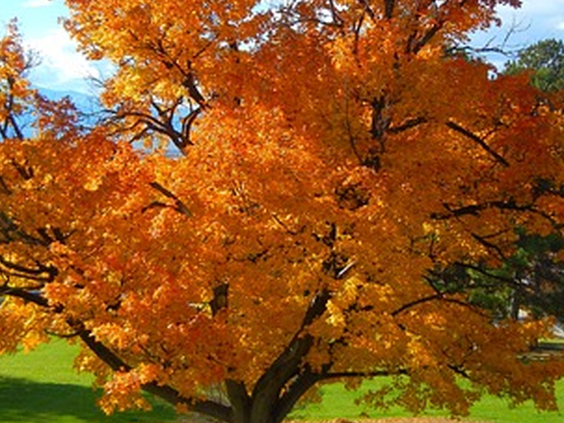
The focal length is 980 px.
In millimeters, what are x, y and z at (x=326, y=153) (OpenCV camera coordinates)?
(724, -942, 16032)

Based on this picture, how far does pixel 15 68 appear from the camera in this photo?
17.3 m

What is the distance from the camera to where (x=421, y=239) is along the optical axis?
61.5 ft

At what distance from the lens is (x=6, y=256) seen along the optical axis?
1812 cm

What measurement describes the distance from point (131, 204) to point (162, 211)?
1.77ft

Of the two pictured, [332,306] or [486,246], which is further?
[486,246]

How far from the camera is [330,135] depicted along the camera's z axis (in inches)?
640

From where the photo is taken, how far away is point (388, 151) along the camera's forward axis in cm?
1672

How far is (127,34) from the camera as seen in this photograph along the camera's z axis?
57.4 ft

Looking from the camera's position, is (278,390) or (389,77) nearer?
(389,77)

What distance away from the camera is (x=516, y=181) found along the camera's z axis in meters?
17.6

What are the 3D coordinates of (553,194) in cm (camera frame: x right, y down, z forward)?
(490, -31, 1801)

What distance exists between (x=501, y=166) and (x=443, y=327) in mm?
3052

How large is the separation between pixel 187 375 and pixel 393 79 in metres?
5.89

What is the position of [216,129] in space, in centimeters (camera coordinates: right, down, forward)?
(-106, -133, 1585)

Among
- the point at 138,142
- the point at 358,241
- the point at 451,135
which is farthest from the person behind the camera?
the point at 138,142

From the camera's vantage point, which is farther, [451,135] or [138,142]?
[138,142]

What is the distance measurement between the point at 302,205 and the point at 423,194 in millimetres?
2086

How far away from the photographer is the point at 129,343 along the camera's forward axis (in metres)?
15.2

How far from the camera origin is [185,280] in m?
15.6

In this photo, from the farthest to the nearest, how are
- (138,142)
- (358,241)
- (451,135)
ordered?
(138,142), (451,135), (358,241)

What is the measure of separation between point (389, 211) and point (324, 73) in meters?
2.62

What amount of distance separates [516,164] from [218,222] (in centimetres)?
558
